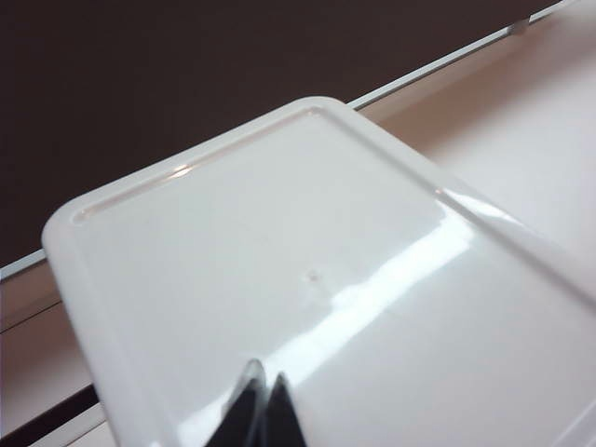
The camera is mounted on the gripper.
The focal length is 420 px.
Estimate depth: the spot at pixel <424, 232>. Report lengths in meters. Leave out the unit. 0.132
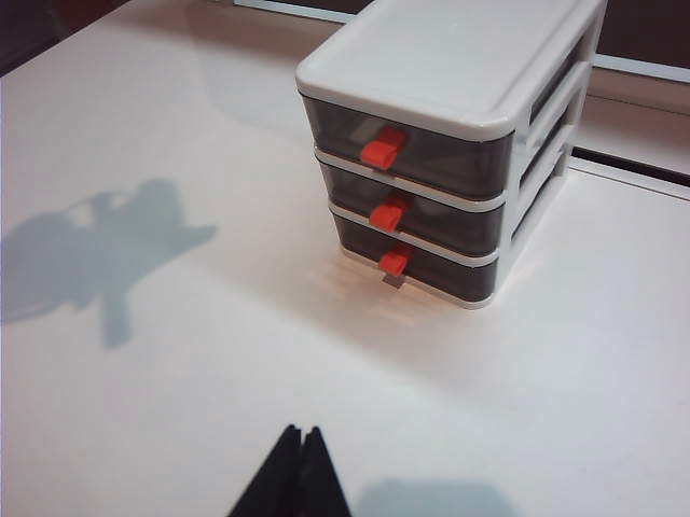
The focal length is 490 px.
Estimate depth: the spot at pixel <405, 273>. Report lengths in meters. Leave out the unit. 0.364
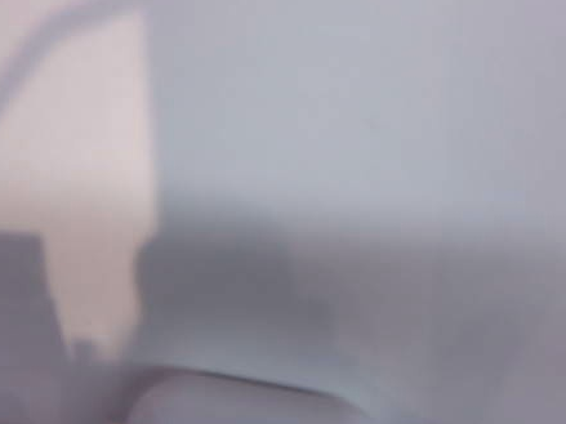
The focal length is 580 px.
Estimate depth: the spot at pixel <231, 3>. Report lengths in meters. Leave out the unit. 0.088
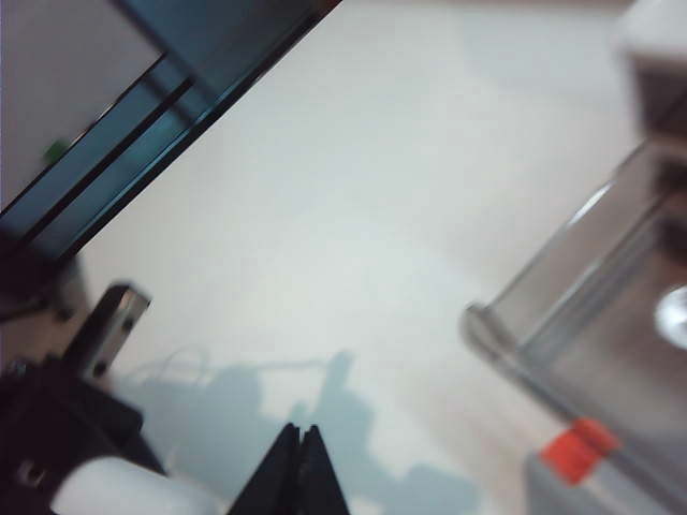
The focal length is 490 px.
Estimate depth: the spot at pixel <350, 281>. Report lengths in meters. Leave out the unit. 0.410
